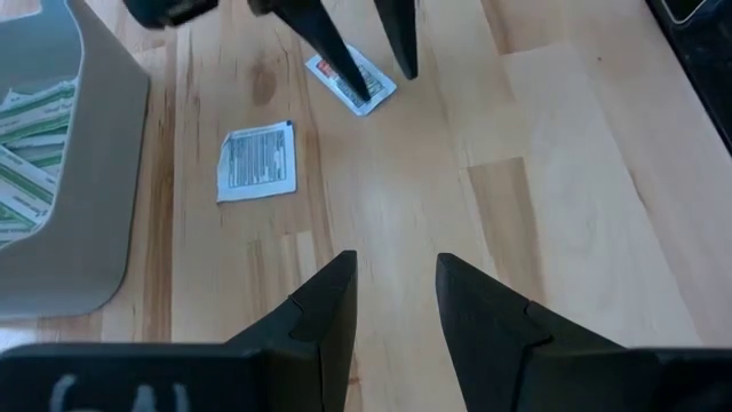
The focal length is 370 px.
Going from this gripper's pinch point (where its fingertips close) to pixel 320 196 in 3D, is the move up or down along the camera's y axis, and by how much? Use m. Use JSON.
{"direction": "up", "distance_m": 0.027}

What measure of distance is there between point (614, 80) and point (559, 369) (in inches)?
8.88

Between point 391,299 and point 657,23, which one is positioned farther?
point 657,23

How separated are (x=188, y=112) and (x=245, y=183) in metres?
0.075

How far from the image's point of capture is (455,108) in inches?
8.91

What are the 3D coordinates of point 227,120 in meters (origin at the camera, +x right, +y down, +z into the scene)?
(-0.095, -0.060, 0.248)

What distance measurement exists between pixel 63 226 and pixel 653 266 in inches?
11.56

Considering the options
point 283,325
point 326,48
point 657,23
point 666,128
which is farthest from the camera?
point 657,23

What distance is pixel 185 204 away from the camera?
0.233m

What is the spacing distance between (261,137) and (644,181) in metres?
0.224

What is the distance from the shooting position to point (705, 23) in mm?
200

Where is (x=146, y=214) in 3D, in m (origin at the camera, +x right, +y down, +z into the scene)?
(-0.142, 0.003, 0.235)

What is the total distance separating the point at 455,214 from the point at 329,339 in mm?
155

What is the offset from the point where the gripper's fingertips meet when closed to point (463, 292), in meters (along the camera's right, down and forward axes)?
(0.012, 0.000, -0.025)

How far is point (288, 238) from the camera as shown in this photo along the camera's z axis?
21.6 cm

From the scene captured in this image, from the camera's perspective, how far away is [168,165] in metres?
0.244

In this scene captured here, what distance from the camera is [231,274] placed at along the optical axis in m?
0.214

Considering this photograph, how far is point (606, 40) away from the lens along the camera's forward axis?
22.6 cm

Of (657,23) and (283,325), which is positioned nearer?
(283,325)

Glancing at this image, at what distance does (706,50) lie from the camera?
0.678 ft

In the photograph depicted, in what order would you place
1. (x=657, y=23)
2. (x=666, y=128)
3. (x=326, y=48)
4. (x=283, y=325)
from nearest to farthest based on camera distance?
(x=283, y=325)
(x=326, y=48)
(x=666, y=128)
(x=657, y=23)

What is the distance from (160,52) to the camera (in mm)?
278

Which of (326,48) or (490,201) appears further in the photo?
(490,201)

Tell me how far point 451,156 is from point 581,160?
0.071 metres

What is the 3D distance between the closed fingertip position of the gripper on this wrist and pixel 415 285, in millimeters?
91

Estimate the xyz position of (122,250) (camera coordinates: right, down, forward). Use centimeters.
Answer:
(-15.0, 2.5, 22.3)

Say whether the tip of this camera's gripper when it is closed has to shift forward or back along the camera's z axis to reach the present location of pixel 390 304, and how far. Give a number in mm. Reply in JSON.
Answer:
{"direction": "forward", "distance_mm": 86}
